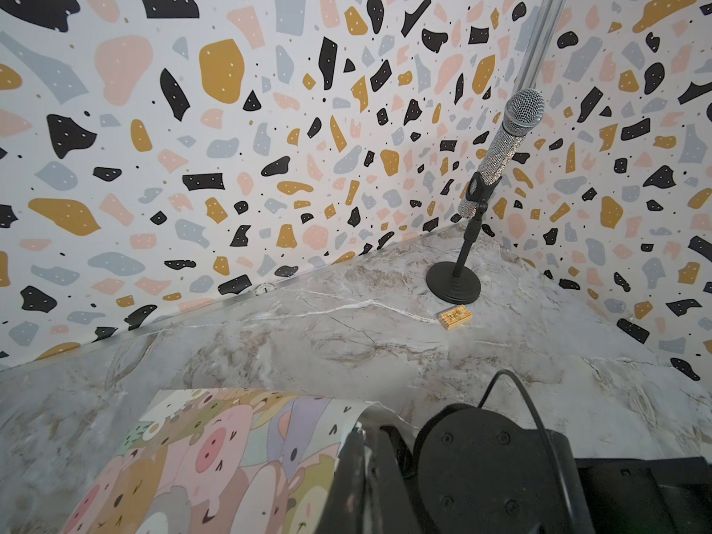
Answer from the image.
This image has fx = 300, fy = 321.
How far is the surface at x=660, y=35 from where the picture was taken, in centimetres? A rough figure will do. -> It's 49 cm away.
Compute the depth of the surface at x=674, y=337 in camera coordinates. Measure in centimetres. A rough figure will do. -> It's 55 cm away.
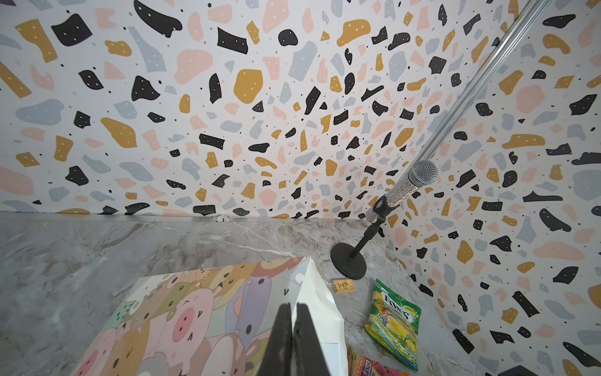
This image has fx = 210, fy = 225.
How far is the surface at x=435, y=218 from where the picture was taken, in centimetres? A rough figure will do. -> It's 71 cm away.
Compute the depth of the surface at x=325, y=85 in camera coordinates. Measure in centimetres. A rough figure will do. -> It's 48 cm away.
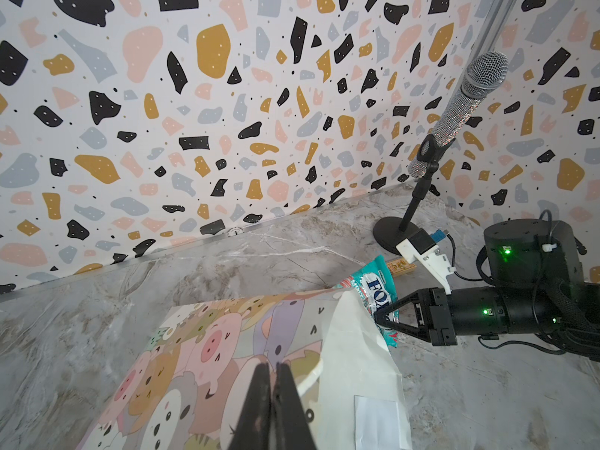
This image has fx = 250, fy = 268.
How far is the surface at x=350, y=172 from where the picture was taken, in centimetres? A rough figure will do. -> It's 70 cm away.
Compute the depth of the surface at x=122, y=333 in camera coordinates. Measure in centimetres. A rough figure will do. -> It's 38 cm away.
